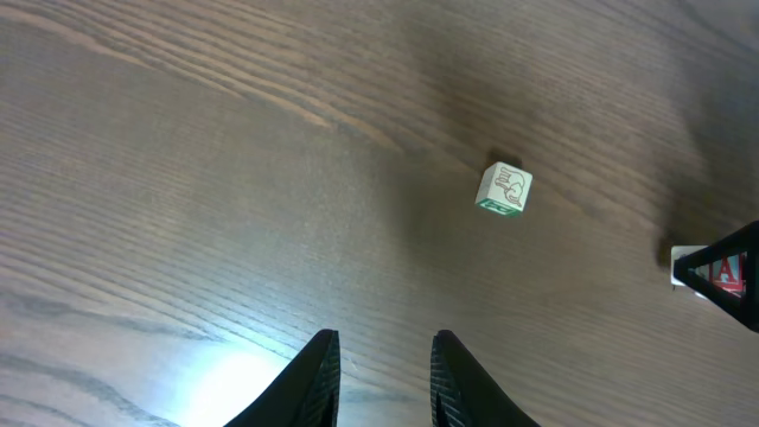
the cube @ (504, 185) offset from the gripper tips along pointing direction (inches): 8
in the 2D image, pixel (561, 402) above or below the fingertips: below
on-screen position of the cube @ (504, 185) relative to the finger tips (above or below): above
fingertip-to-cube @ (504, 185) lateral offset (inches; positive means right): +4
